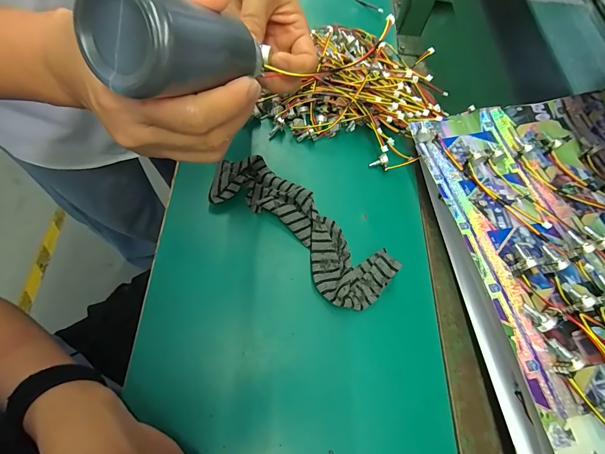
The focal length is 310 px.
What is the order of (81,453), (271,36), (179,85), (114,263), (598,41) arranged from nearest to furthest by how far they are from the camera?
(179,85), (81,453), (271,36), (598,41), (114,263)

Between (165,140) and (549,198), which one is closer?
(165,140)

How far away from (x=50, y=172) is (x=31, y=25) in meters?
0.438

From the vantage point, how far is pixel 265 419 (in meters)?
0.282

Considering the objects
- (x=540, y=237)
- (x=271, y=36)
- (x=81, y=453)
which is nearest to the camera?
(x=81, y=453)

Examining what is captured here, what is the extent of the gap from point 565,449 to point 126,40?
366 mm

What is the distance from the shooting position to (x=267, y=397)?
0.950ft

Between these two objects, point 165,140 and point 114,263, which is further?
point 114,263

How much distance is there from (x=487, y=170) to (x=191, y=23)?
0.341m

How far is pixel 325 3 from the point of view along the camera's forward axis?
22.87 inches

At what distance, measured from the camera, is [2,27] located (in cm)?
18.3

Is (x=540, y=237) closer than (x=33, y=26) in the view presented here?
No

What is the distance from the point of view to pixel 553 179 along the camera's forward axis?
13.72 inches

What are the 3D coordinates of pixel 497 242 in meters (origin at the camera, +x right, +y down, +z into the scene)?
(0.192, 0.016, 0.310)

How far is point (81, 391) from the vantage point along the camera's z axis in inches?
9.69

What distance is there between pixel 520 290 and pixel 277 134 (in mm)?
322

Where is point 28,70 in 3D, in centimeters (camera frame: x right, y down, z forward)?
(-16.4, -9.4, 18.8)

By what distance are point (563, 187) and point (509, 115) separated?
113 mm

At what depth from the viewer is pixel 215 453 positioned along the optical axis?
26.7cm

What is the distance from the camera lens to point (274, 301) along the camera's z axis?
13.03 inches

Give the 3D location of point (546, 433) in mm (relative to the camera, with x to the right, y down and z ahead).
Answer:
(182, 153, 234)

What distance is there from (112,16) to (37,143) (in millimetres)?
451

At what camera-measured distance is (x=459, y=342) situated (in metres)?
0.322
